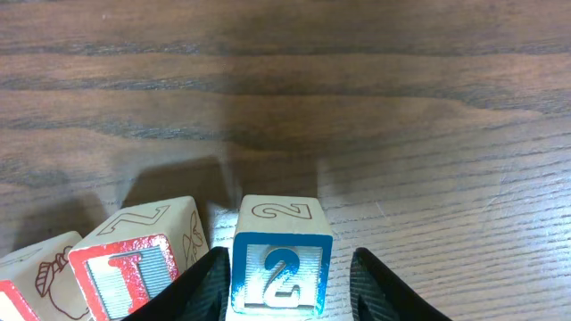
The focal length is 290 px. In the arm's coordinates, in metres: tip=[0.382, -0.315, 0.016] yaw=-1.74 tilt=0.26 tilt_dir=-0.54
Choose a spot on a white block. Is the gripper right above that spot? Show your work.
White block: pixel (40, 293)
Going straight down, the gripper lands at: (285, 263)
Gap right in the image ≈ -0.076 m
Gap up in the image ≈ -0.007 m
Image right, in the arm's axes = (cos(yaw), sin(yaw)) = (cos(-1.74), sin(-1.74)) = (-0.168, -0.986)
Image up, in the arm's axes = (-sin(yaw), cos(yaw)) = (0.986, -0.168)
Move = gap right × image right + gap up × image up = -0.076 × (-0.168, -0.986) + (-0.007) × (0.986, -0.168) = (0.006, 0.076) m
New position = tip + move = (0.382, -0.315) + (0.006, 0.076) = (0.388, -0.239) m
Length of the move = √(0.006² + 0.076²) = 0.076 m
Lined up (within 0.02 m)? 0.076 ≥ 0.02, so no
